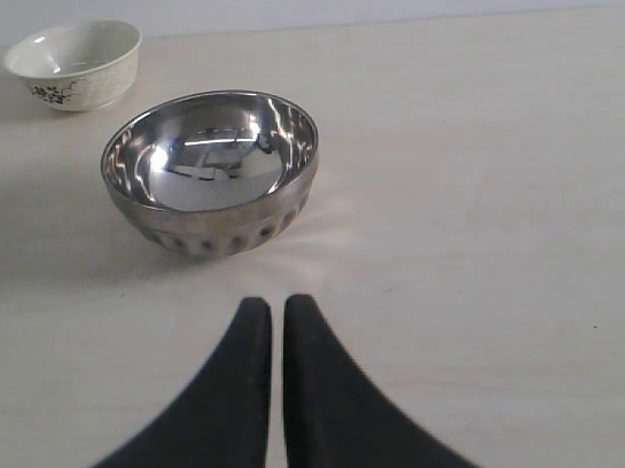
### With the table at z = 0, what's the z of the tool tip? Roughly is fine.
16cm

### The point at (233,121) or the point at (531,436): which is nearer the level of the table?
The point at (531,436)

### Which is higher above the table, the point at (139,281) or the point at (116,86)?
The point at (116,86)

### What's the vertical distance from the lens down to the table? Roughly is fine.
26cm

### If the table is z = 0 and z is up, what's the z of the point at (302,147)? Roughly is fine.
6cm

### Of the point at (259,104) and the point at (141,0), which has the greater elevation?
The point at (259,104)

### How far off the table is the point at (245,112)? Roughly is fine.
6cm

